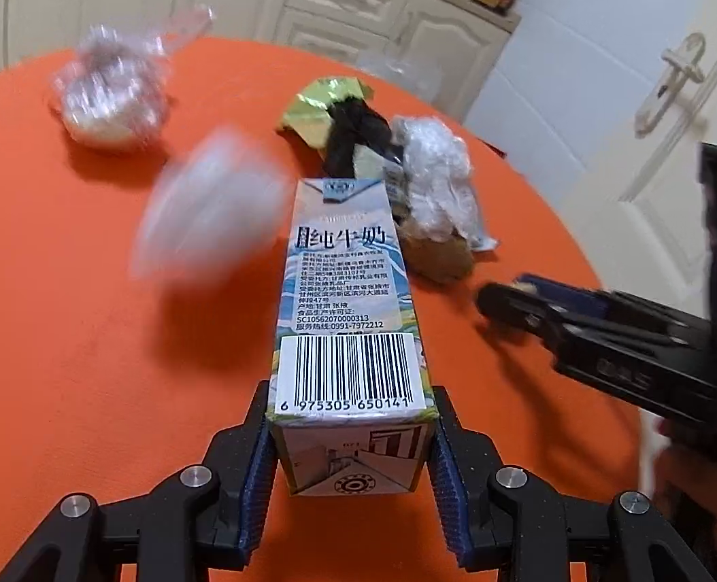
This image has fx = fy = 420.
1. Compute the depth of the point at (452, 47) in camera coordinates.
1.49 m.
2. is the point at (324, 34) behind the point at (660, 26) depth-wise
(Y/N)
Y.
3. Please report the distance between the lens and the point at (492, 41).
1.46 m.
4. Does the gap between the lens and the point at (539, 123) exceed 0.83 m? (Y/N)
Y.
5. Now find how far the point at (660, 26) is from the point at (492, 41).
0.81 m.
